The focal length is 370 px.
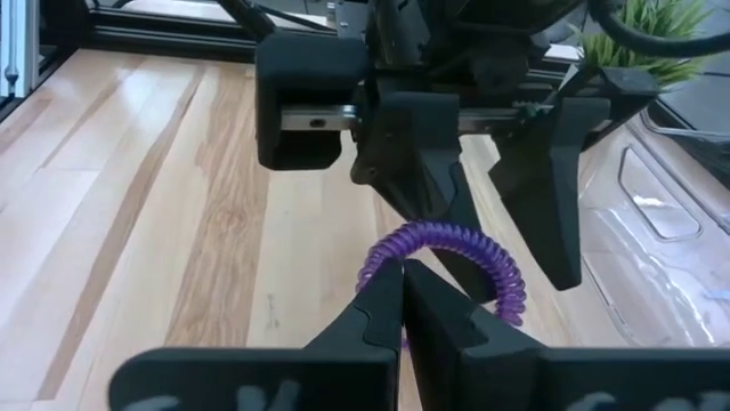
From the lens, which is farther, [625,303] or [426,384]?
[625,303]

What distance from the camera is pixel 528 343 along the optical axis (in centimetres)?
6.0

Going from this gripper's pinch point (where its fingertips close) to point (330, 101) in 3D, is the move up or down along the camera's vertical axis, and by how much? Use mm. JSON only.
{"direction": "up", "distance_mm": 60}

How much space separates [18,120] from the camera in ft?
1.044

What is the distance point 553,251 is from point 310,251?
0.537ft

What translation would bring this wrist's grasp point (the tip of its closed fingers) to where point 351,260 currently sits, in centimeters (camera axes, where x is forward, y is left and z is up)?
(15.8, 2.1, -1.9)

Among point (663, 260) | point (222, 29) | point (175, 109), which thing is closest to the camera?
point (663, 260)

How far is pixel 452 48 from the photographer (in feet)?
0.501

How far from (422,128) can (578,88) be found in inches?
3.11

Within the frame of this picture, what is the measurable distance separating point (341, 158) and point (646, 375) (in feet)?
1.053

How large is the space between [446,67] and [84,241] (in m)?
0.253

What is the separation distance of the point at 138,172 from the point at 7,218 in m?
0.084

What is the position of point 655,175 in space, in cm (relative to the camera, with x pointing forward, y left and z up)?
(22.8, -17.9, 2.1)

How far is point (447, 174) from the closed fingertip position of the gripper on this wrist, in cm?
5.4

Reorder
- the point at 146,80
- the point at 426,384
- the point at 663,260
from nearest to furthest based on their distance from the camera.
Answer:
the point at 426,384 → the point at 663,260 → the point at 146,80

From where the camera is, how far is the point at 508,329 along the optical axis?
6.5cm

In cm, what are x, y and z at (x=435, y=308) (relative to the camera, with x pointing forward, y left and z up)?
(7.3, -1.3, -2.0)

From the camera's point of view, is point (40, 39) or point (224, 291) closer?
point (224, 291)

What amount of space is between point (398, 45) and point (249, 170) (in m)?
0.202

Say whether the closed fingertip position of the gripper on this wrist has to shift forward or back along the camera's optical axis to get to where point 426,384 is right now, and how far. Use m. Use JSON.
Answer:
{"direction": "back", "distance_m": 0.029}

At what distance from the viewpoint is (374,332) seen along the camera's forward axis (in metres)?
0.063

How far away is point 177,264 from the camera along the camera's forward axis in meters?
0.245

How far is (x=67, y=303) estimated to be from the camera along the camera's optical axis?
8.50 inches

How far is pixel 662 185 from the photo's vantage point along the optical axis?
22.3 centimetres

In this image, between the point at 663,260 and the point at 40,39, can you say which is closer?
the point at 663,260

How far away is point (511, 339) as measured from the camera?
0.201 ft

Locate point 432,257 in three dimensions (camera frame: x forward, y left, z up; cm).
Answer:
(28.0, -5.0, -3.7)
